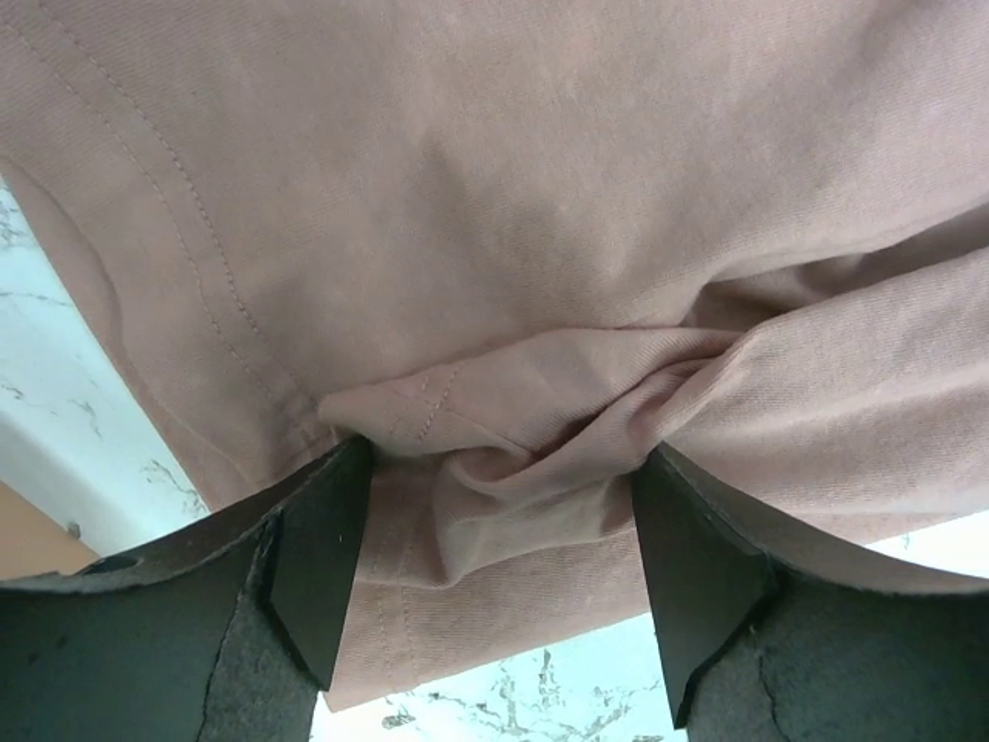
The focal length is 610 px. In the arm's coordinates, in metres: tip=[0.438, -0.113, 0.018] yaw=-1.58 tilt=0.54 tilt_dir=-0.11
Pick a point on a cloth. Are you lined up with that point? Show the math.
Cloth: at (523, 243)
Going straight down, the gripper lands at: (496, 449)
Error right in the image ≈ 0.007 m
Error up in the image ≈ 0.049 m
Image right, in the arm's axes = (cos(yaw), sin(yaw)) = (cos(-1.58), sin(-1.58)) = (-0.009, -1.000)
Image up, in the arm's axes = (-sin(yaw), cos(yaw)) = (1.000, -0.009)
Move = error right × image right + error up × image up = 0.007 × (-0.009, -1.000) + 0.049 × (1.000, -0.009) = (0.049, -0.007) m
Target = tip + move = (0.438, -0.113) + (0.049, -0.007) = (0.487, -0.120) m
Length of the move = √(0.049² + (-0.007)²) = 0.049 m
Lined up (within 0.02 m)? 0.049 ≥ 0.02, so no
